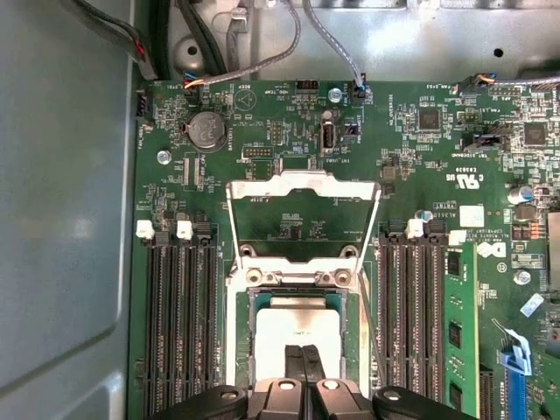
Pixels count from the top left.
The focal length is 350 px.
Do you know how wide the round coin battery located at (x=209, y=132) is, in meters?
0.022 meters.
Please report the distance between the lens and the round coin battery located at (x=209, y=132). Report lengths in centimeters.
18.6 centimeters.
